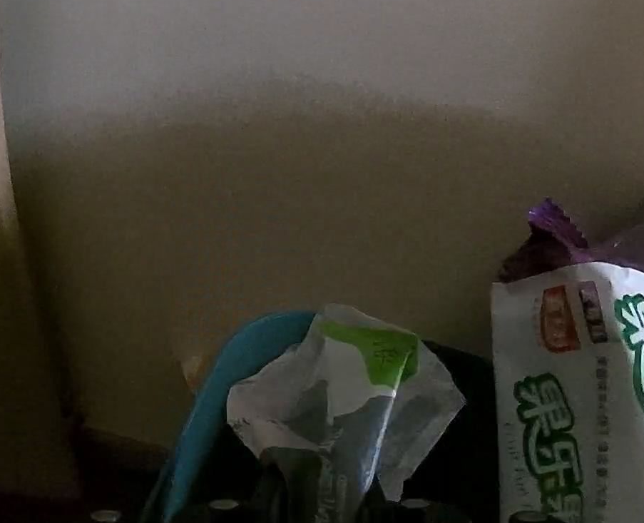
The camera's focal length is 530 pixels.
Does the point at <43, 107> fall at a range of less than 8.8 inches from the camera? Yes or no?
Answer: No
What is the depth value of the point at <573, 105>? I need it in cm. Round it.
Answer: 45 centimeters
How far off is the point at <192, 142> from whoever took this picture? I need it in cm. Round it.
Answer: 52 centimeters
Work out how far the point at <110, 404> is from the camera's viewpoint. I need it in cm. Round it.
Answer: 78 centimeters
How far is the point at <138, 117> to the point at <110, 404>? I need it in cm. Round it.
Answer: 48 centimeters
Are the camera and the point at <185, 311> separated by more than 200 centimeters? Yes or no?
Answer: No
